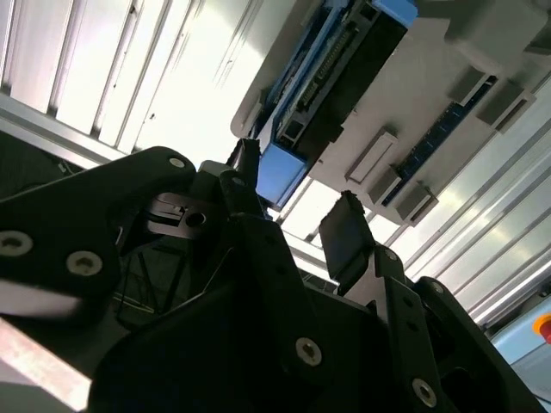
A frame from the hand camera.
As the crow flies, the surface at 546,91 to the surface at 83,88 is 0.406m.
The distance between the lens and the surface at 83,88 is 0.296m.
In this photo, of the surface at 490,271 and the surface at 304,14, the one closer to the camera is the surface at 304,14.
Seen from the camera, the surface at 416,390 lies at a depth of 0.067m.
